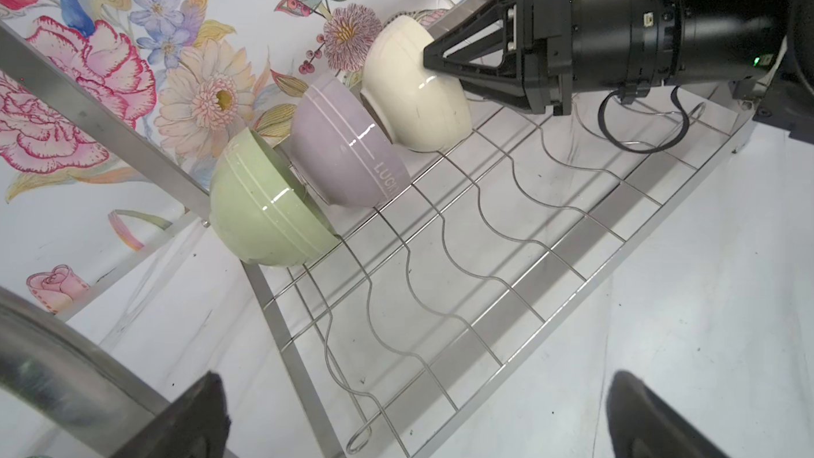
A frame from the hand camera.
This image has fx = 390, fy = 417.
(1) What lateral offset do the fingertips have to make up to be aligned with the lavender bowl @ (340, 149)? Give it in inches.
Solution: My estimate is 2.1 inches left.
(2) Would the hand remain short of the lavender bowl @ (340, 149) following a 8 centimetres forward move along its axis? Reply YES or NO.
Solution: YES
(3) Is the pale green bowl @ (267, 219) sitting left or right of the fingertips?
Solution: The pale green bowl @ (267, 219)? left.
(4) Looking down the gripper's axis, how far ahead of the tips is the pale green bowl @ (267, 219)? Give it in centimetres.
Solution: 16.8 centimetres ahead.
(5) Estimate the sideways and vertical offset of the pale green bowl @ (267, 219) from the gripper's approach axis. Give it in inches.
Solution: Move the gripper 4.0 inches left and 2.3 inches down.
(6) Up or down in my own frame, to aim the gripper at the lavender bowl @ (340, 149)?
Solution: In the gripper frame, the vertical direction toward the lavender bowl @ (340, 149) is down.
